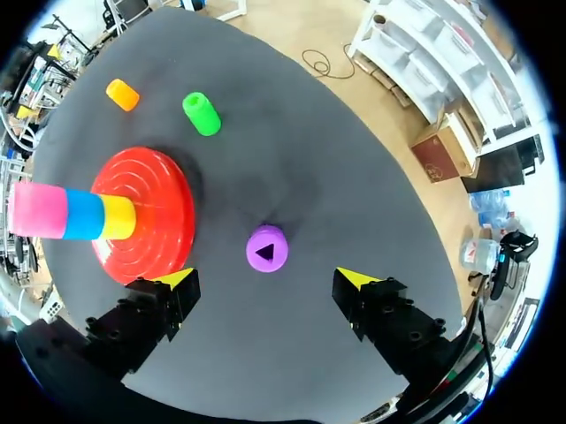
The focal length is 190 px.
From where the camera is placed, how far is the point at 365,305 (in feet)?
0.218

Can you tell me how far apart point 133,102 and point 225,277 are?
279 mm

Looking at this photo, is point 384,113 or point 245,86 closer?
point 245,86

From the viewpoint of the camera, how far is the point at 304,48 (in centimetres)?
97.9

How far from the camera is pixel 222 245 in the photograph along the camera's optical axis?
7.23 inches

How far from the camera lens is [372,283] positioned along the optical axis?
0.244 feet

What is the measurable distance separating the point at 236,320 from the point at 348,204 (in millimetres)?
177

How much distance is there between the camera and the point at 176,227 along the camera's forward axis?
0.164m

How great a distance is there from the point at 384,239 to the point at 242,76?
26.1cm

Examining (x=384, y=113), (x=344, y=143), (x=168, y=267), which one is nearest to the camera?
(x=168, y=267)

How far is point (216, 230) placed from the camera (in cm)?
18.5

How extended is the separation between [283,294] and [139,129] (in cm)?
27.6

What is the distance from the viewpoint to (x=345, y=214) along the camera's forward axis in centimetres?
18.4

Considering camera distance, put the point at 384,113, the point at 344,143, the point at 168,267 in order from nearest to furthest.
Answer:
1. the point at 168,267
2. the point at 344,143
3. the point at 384,113

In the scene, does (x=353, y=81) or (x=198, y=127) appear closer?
(x=198, y=127)

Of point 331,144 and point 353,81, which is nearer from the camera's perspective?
point 331,144

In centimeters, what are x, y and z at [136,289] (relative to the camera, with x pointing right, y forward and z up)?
(-5.9, 6.0, -3.6)

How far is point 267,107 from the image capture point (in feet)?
0.627

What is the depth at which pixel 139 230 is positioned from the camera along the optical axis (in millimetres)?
161

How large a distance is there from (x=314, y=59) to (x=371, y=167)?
1266 mm

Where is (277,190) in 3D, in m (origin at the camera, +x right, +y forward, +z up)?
(0.005, 0.186, 0.016)

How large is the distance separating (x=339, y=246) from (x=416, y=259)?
117 millimetres

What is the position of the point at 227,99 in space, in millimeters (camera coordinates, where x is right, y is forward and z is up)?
(-53, 192, 128)
